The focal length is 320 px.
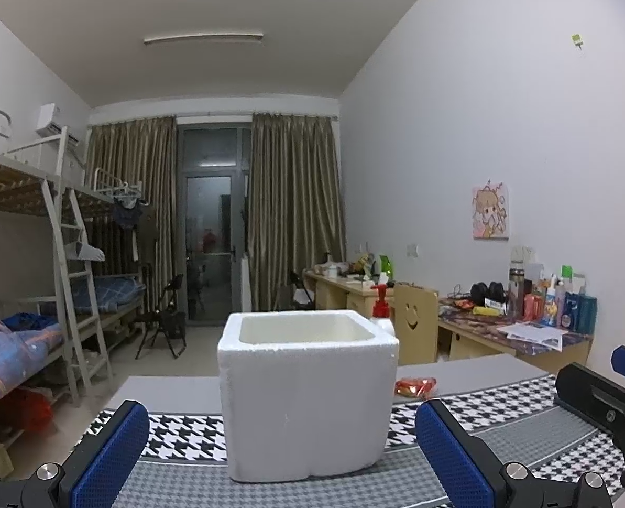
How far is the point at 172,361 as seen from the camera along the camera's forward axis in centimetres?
255.6

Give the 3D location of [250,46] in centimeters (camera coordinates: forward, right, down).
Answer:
(287.9, -58.1, -223.5)

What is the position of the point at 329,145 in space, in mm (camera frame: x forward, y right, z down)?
(4119, 240, -1443)

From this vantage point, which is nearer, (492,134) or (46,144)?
(492,134)

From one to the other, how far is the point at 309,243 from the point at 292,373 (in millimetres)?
3769

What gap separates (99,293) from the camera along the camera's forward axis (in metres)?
2.80

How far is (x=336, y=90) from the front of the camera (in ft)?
12.93

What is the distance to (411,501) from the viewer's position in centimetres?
24.9

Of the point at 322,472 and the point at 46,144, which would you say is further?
the point at 46,144

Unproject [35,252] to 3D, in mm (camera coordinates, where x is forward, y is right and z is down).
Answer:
(2331, -2699, -152)

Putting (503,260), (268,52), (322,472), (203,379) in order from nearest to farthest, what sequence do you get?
(322,472) → (203,379) → (503,260) → (268,52)

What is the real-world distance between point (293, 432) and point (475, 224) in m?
1.80

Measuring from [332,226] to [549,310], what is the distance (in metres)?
3.17

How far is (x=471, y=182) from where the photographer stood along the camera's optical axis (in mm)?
1782

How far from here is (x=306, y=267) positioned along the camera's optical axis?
13.187ft

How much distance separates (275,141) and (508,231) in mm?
3155

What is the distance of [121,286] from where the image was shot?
3.07m

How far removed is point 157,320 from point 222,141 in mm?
2451

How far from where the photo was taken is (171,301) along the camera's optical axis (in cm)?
317.2

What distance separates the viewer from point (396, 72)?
101.53 inches

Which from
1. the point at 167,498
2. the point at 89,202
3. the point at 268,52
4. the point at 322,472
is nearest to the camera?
the point at 167,498

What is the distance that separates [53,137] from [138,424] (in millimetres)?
2316

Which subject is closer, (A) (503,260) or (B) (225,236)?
(A) (503,260)
